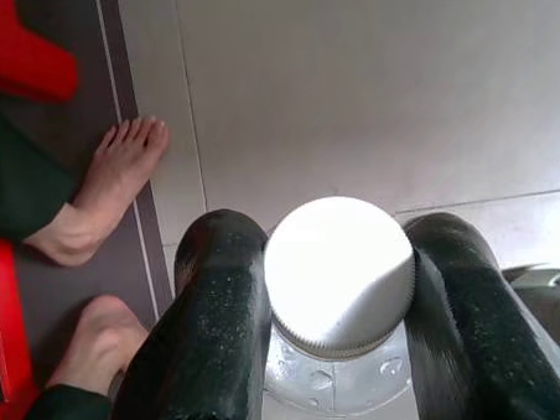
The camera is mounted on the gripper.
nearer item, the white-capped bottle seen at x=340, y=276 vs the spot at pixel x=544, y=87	The white-capped bottle seen at x=340, y=276.
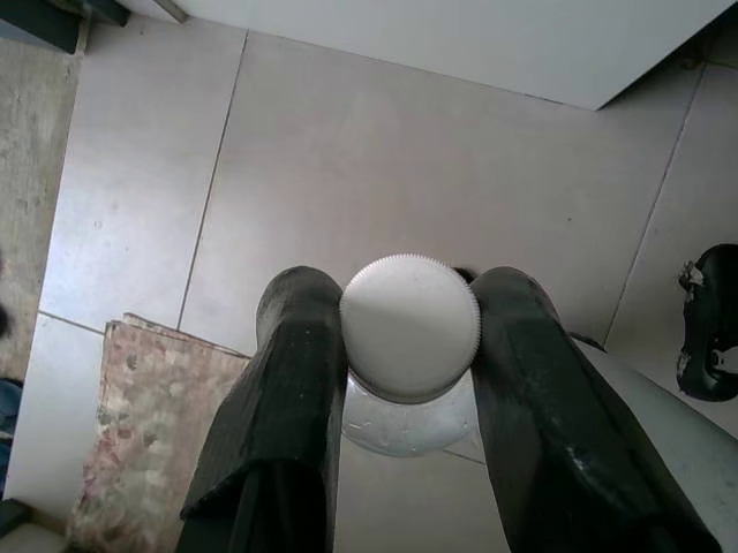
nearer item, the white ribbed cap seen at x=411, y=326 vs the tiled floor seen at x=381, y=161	The white ribbed cap.
